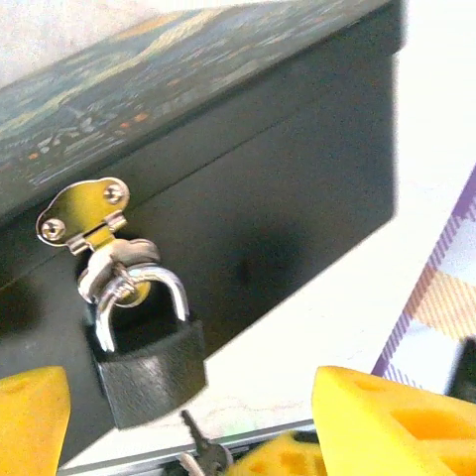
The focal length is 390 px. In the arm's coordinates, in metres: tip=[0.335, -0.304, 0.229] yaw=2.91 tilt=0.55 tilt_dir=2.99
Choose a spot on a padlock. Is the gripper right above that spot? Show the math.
Padlock: at (148, 381)
Spot straight below the gripper: (148, 336)
Error right in the picture ≈ -0.002 m
Error up in the picture ≈ -0.014 m
Picture right, in the arm's axes = (cos(yaw), sin(yaw)) = (cos(2.91), sin(2.91)) = (-0.973, 0.230)
Picture up, in the arm's axes = (-sin(yaw), cos(yaw)) = (-0.230, -0.973)
Move = error right × picture right + error up × picture up = -0.002 × (-0.973, 0.230) + (-0.014) × (-0.230, -0.973) = (0.005, 0.013) m
Goal = tip + move = (0.335, -0.304) + (0.005, 0.013) = (0.340, -0.291) m
Distance to move = √(0.005² + 0.013²) = 0.014 m
Lined up (within 0.02 m)? 0.014 < 0.02, so yes
